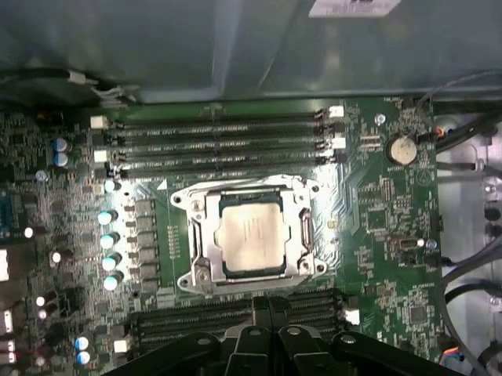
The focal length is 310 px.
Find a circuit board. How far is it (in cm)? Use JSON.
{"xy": [92, 178], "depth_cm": 19.7}
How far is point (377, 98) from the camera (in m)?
0.223
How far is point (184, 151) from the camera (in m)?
0.203
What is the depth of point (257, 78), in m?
0.175
